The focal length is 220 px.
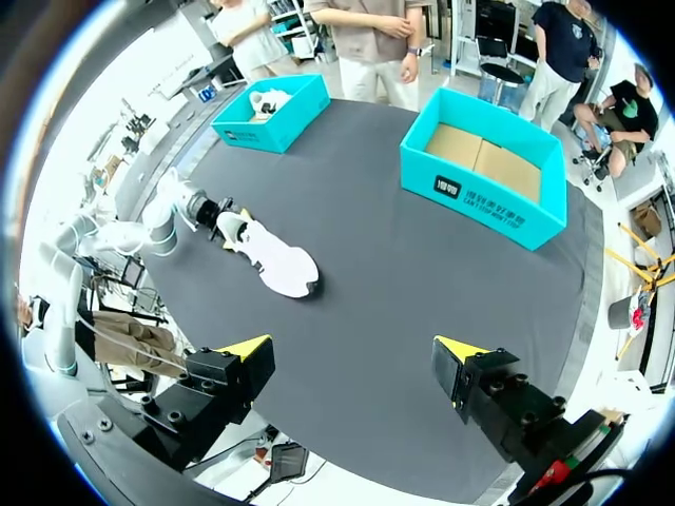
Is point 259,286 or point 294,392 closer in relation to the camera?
point 294,392

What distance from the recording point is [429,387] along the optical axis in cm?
37.2

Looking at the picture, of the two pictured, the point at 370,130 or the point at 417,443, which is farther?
the point at 370,130

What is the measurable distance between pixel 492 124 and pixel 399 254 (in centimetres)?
46.6

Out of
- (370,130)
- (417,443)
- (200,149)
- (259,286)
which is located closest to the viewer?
(417,443)

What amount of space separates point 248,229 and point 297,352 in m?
0.298

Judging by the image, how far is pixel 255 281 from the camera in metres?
0.511

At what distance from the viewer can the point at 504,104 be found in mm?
1414

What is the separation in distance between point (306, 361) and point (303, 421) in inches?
5.95

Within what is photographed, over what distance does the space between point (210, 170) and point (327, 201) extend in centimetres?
59.1

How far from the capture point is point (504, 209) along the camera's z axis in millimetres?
360

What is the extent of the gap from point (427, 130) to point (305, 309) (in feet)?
1.768

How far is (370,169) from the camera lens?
0.546 metres

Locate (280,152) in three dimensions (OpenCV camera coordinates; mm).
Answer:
(-241, -348, 630)

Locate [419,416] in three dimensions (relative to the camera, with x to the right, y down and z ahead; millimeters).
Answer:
(133, 322, 356)

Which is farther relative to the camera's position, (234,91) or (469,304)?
(234,91)

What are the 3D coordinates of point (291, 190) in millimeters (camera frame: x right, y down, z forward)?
(-173, -191, 575)

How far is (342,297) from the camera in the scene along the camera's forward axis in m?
0.460

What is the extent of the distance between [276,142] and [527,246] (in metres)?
0.747

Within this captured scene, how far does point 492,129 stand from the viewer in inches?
18.03

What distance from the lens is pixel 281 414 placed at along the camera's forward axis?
0.402 metres

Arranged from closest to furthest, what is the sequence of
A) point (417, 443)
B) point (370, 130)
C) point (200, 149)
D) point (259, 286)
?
point (417, 443), point (259, 286), point (370, 130), point (200, 149)

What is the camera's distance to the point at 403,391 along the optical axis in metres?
0.380
